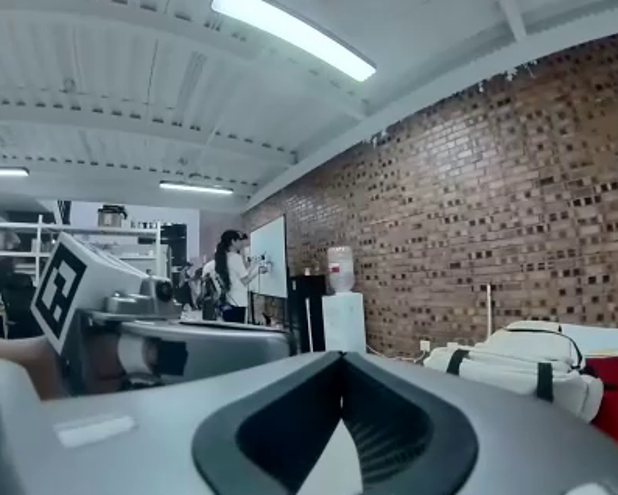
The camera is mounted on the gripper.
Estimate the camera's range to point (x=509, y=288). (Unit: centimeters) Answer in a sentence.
The distance between the lens and point (x=509, y=288) is 123.1cm.
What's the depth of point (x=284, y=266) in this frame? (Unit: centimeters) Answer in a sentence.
Seen from the camera, point (x=284, y=266) lies at a depth of 243.8cm.
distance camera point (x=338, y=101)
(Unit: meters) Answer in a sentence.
Point (x=338, y=101) appears at a camera distance of 2.144m.
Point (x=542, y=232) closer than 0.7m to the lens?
No.
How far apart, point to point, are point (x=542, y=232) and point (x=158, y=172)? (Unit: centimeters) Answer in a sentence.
Between point (x=542, y=232) and point (x=158, y=172), the distance is 521.4cm.
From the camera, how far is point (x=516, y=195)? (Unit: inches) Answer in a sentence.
The estimated depth of point (x=516, y=195) from the camera is 47.1in.
